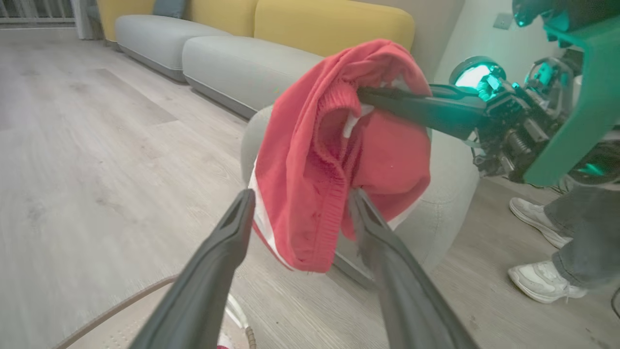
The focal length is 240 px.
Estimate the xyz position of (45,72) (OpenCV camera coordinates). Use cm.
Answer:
(-199.4, -71.2, 168.2)

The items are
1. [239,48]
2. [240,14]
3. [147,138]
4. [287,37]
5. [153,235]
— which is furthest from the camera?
[240,14]

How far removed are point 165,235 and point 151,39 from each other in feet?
5.93

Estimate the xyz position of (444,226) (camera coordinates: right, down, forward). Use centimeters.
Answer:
(26.3, 11.6, 44.7)

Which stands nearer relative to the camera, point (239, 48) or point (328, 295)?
point (328, 295)

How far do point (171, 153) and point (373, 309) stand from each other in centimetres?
99.0

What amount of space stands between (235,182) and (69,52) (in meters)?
2.77

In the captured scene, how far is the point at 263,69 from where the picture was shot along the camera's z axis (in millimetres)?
1180

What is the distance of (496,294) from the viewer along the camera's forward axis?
0.67 meters

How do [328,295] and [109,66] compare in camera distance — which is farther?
[109,66]

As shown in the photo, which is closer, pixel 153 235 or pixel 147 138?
pixel 153 235

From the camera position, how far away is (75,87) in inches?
59.95

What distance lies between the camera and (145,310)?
0.41m

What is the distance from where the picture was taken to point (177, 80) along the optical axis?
1.85m

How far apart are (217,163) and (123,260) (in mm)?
507

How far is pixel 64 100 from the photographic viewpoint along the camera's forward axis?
4.367ft

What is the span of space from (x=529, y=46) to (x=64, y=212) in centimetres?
229.3

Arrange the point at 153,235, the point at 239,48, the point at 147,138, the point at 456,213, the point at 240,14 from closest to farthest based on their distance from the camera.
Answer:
the point at 456,213 < the point at 153,235 < the point at 147,138 < the point at 239,48 < the point at 240,14

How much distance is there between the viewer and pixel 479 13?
1.41 m

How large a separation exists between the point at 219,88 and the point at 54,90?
1081mm

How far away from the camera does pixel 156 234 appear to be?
2.238 feet

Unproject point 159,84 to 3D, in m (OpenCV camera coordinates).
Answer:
(-1.134, -0.630, 1.778)

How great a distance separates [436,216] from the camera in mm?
439
